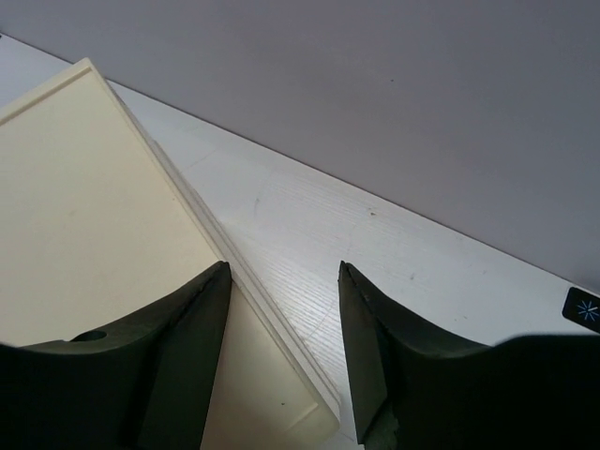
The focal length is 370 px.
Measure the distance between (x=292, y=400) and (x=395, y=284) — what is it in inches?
10.46

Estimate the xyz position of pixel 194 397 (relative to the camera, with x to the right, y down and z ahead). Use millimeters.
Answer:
(-28, 45, 98)

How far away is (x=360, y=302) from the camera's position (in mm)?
101

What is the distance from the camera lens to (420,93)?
0.258 m

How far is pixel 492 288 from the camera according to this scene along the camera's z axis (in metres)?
0.367

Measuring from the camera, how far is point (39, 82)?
540 millimetres

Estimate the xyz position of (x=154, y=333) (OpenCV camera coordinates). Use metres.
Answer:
(-0.031, 0.022, 0.077)

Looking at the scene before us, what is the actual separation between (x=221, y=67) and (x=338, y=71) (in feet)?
0.447

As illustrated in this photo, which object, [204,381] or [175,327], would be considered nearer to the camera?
[175,327]

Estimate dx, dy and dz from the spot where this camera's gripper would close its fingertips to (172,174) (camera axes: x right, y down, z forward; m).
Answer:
(-0.057, -0.044, 0.033)

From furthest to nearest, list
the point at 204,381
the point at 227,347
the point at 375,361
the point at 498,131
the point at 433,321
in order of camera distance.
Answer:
the point at 433,321
the point at 498,131
the point at 227,347
the point at 204,381
the point at 375,361

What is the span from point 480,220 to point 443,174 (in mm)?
68

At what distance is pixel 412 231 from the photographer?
0.397m

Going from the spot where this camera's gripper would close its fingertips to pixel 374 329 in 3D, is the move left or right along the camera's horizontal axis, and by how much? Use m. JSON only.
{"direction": "right", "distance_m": 0.023}

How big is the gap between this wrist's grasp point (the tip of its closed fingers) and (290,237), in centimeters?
26.1

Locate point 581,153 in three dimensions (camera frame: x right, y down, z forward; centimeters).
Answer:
(18.0, -4.9, 23.2)

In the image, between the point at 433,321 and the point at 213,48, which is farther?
the point at 433,321

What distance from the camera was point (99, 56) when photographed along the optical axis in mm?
483

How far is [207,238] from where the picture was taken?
0.158 meters

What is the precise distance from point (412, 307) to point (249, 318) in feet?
0.865

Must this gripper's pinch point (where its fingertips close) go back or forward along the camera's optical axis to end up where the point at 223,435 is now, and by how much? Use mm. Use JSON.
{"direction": "back", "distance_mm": 19}

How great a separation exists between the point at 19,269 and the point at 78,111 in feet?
0.282

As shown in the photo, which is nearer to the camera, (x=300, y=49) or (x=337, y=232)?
(x=300, y=49)

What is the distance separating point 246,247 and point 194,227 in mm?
252

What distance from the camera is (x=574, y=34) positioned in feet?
0.581

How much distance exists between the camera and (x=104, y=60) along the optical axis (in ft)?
1.592

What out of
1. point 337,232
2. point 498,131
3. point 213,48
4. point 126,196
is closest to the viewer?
point 126,196
